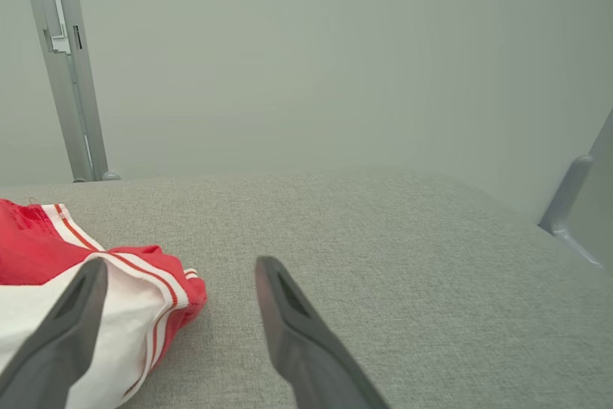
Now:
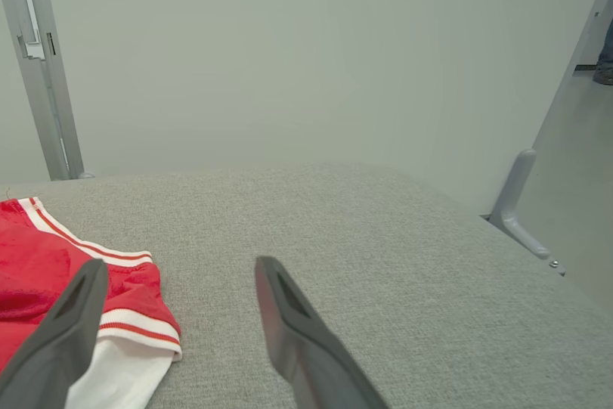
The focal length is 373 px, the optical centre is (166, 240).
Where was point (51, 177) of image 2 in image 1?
[74, 176]
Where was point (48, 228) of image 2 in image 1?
[75, 239]
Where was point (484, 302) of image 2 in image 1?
[575, 342]
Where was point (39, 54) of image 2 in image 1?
[65, 48]
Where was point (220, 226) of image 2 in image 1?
[261, 240]
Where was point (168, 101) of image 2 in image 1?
[198, 99]
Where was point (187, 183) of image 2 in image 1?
[222, 189]
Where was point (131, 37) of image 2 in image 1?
[161, 31]
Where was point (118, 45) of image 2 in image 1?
[147, 39]
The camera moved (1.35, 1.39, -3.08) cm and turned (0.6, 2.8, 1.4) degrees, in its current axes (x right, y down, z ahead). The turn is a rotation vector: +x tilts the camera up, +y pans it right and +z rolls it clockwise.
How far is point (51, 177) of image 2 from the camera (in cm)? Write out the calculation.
Same point in image 1: (74, 176)
Lens distortion: small
Without the rotation = (74, 176) rotated by (-0.6, -2.8, -1.4) degrees = (53, 182)
Shift in y = 182 - 177 = 5 px, too small to triangulate
Depth ≈ 77.6 cm
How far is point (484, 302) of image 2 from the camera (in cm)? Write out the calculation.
Same point in image 1: (575, 342)
Lens distortion: too large to triangulate
Depth ≈ 24.5 cm
